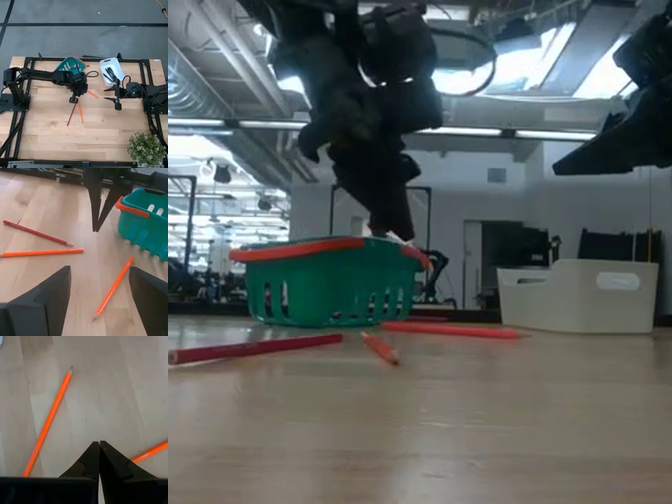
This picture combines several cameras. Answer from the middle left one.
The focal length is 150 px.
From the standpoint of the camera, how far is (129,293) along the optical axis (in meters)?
0.278

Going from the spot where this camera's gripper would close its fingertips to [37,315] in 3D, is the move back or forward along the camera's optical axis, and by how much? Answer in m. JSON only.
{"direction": "back", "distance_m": 0.055}

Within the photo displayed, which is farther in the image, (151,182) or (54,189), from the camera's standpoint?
(54,189)

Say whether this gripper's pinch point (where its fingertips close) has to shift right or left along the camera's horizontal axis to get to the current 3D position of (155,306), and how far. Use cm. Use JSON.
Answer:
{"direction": "right", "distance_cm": 2.4}

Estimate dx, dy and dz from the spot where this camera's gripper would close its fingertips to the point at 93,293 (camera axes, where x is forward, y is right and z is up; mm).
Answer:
(158, 6, -54)

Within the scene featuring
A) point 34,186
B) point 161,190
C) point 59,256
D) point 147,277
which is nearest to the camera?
point 147,277

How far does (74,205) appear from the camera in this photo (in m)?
0.470

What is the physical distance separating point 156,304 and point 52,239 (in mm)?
293

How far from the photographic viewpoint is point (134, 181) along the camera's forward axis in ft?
0.714

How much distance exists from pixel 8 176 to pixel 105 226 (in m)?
0.397

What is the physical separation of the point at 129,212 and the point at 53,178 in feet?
1.244

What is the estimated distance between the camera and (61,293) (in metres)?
0.085

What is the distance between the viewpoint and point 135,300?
0.096 meters

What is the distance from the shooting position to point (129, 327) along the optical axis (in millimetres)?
235

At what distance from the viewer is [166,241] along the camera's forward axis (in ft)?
1.012

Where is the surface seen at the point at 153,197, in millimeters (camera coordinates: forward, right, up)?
(404, 185, 145)

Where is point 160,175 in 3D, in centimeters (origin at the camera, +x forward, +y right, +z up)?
(19.8, 10.1, 10.1)

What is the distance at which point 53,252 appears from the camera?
31.4 centimetres

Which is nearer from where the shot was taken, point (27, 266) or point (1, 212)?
point (27, 266)

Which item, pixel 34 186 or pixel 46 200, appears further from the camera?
pixel 34 186

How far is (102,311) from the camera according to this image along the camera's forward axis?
0.807ft

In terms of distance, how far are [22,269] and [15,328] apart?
0.254 m

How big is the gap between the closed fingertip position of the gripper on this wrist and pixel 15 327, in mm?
74

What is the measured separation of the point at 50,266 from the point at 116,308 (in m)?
0.142

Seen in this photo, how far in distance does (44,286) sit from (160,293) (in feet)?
0.179

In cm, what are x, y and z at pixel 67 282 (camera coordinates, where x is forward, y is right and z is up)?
(9.9, -1.1, -2.0)

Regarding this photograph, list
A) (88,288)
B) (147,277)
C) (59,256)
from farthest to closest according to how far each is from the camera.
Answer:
(59,256), (88,288), (147,277)
